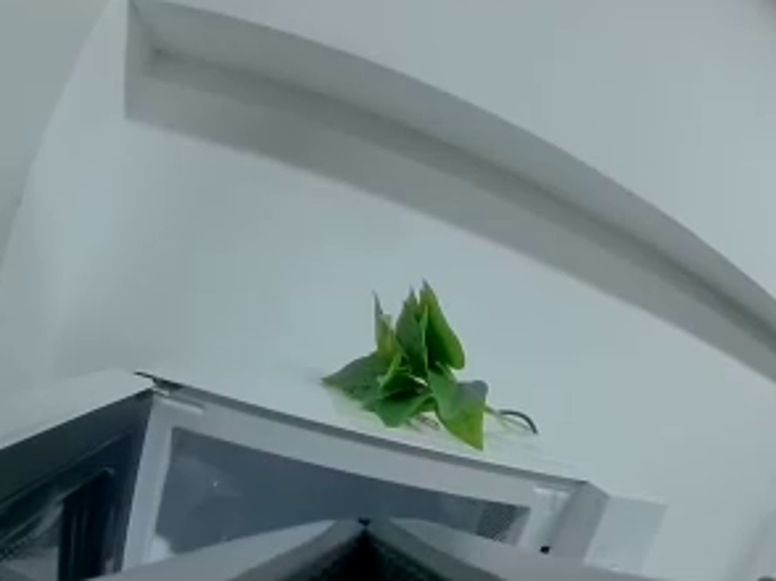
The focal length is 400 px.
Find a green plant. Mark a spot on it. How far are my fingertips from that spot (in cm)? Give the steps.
Where the fingertips would meet: pixel (391, 514), depth ≈ 11.0 cm
Green plant: pixel (402, 378), depth ≈ 34.0 cm
Ahead = object depth - fingertip depth = 34.0 - 11.0 = 23.0 cm
Right of the fingertips ≈ 2.5 cm
Down from the fingertips ≈ -1.3 cm
Total distance = sqrt(ahead^2 + right^2 + down^2) = sqrt(23.0^2 + 2.5^2 + (-1.3)^2) = 23.2 cm
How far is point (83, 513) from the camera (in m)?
0.173
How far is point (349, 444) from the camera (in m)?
0.254
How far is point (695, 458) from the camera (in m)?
0.905
